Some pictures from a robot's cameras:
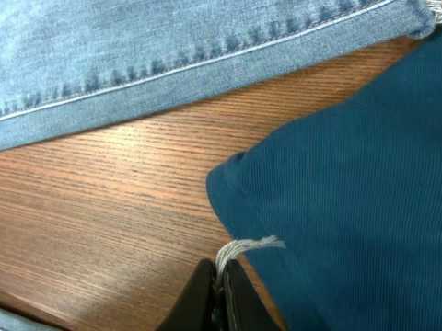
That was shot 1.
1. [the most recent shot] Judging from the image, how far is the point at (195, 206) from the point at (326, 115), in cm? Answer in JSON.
{"estimate_cm": 8.4}
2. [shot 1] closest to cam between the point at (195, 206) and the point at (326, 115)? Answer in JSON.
{"estimate": "point at (326, 115)"}
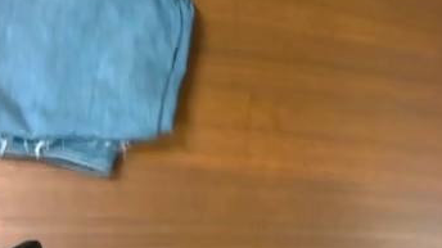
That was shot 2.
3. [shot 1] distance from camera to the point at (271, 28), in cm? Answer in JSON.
{"estimate_cm": 15.9}
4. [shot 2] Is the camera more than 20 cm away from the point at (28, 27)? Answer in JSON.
{"estimate": true}
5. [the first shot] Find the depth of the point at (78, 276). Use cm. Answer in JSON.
{"estimate_cm": 19.2}
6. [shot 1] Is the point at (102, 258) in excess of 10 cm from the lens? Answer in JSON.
{"estimate": true}
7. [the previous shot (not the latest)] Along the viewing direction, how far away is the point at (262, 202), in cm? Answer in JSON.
{"estimate_cm": 14.9}
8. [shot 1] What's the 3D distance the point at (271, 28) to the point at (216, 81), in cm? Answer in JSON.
{"estimate_cm": 4.0}
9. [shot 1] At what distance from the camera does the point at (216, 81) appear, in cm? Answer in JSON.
{"estimate_cm": 16.7}
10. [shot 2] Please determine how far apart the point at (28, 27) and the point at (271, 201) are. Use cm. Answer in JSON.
{"estimate_cm": 31.5}
